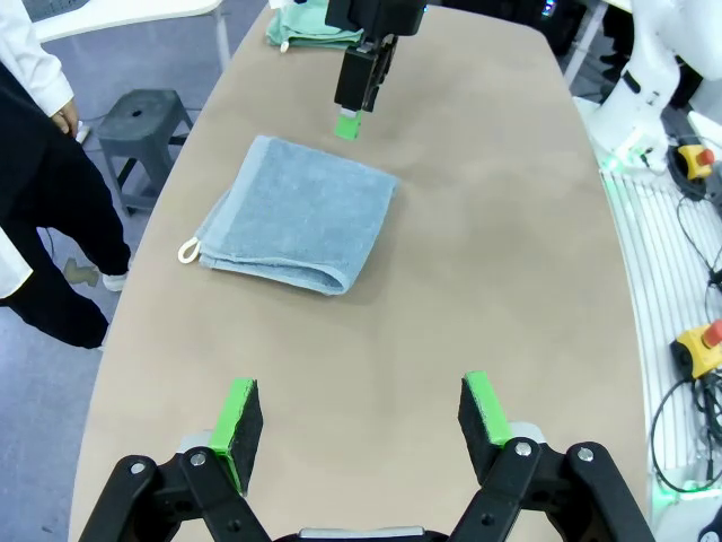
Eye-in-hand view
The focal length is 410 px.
> From where this photo was taken, how far away is the grey stool at x=140, y=119, in centimeters? Round it.
118 centimeters
> camera to pixel x=357, y=232 distance pls
(in centimeters) Round it.
45 centimeters
> Need the camera-distance difference: the mint green towel at x=308, y=22 minus the light blue towel at x=295, y=212. (in centimeters) Round it.
16 centimeters
